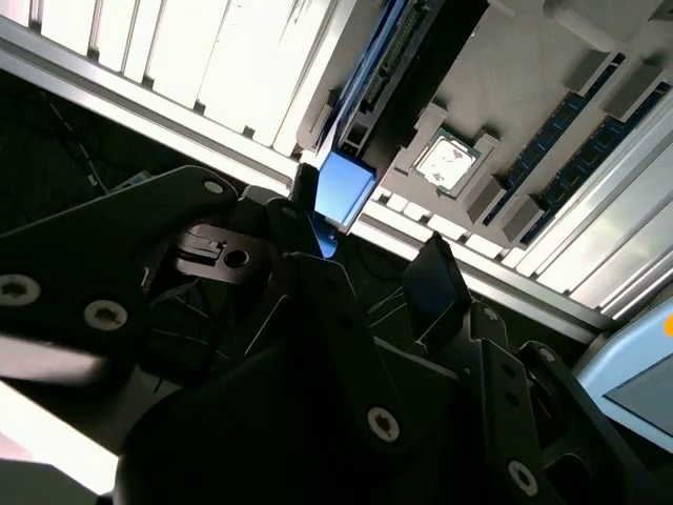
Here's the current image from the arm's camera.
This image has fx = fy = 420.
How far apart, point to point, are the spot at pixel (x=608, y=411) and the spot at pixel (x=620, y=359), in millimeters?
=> Roughly 77 mm in a straight line.
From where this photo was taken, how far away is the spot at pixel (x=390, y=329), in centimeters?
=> Its depth is about 155.7 cm.
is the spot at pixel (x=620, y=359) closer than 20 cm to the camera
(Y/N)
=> N
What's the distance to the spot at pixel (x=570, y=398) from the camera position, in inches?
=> Around 4.0 in.
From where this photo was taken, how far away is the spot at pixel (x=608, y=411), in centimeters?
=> Estimated at 42.2 cm.
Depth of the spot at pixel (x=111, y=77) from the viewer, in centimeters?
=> The depth is 29.9 cm.
